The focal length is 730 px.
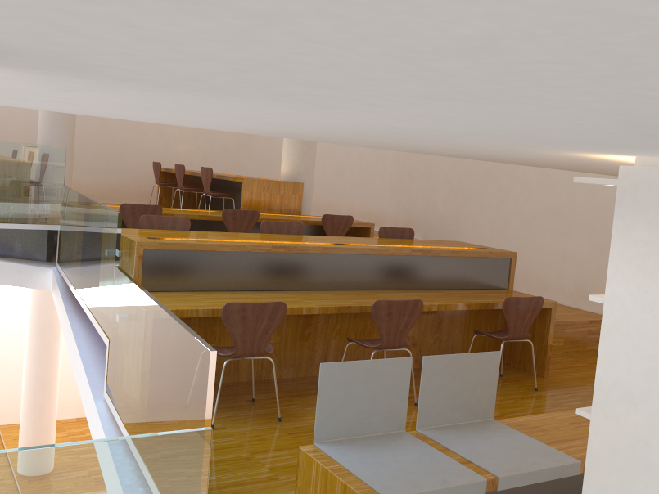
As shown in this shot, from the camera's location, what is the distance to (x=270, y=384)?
15.9 ft

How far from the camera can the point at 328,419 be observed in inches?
117

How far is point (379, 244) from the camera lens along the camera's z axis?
5.67 metres

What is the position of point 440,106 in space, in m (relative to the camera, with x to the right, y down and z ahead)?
(0.18, -0.22, 1.14)

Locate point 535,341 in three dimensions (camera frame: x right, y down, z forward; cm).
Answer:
(162, 74, 572)

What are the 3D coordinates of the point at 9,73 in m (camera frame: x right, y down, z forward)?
(-0.54, -0.29, 1.23)

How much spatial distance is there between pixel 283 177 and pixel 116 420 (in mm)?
5324

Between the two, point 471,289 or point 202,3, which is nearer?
point 202,3

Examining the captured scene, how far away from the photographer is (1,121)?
10136 millimetres

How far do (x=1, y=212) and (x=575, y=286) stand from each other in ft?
18.4

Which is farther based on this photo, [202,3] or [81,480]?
[81,480]

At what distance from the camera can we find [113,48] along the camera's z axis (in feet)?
2.72

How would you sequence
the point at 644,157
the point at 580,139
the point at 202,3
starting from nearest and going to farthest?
1. the point at 202,3
2. the point at 580,139
3. the point at 644,157

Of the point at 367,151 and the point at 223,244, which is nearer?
the point at 223,244

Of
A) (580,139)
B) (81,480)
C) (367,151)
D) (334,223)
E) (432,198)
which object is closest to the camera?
(580,139)

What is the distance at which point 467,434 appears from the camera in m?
3.21

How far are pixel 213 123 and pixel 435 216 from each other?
23.7 ft

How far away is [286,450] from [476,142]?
2303 millimetres

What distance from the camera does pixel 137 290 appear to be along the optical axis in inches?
148

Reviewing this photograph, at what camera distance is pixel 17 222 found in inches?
275

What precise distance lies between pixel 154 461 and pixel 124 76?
1.74 metres

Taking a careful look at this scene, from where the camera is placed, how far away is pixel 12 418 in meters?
10.8

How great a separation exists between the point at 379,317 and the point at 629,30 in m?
3.98
